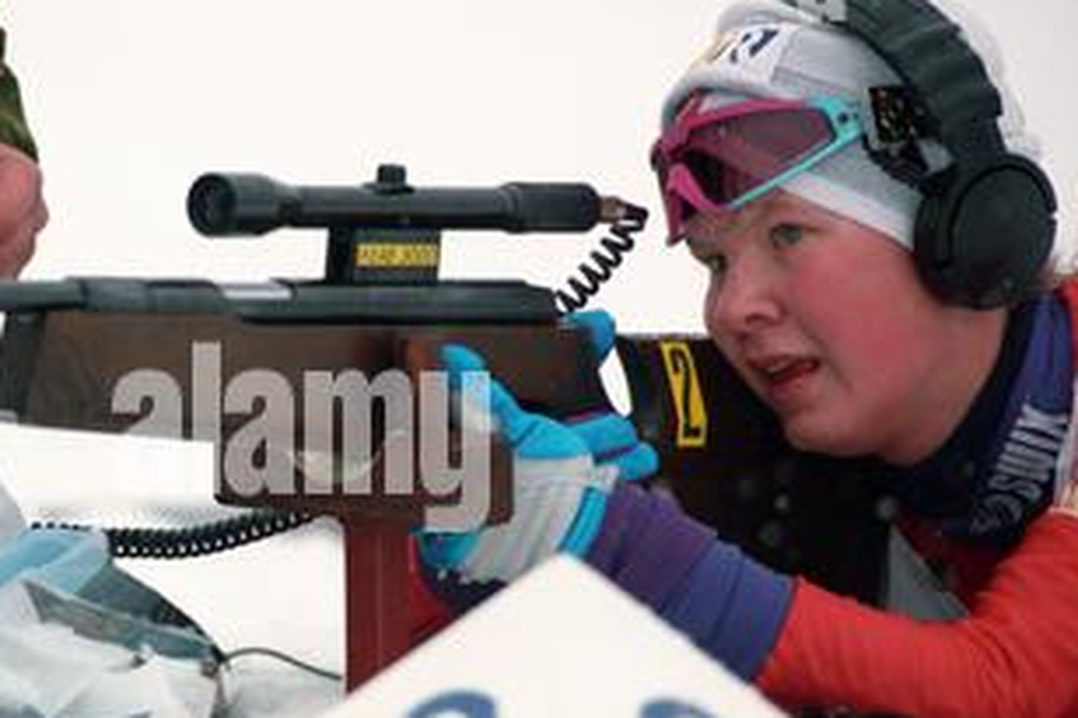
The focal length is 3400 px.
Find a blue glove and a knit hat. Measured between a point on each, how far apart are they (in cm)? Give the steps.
Blue glove: pixel (540, 474), depth ≈ 158.9 cm
Knit hat: pixel (834, 71), depth ≈ 174.0 cm
Difference in the image plane ≈ 26.2 cm
Depth difference = 174.0 − 158.9 = 15.1 cm
Distance = √(difference in the image plane² + depth difference²) = √(26.2² + 15.1²) = 30.2 cm
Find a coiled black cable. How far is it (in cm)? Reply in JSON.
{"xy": [194, 534], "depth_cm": 191.6}
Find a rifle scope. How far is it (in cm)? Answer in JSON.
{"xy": [386, 204], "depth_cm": 154.5}
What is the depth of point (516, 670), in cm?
130.4
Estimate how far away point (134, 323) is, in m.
1.45
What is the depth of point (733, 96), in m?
1.77
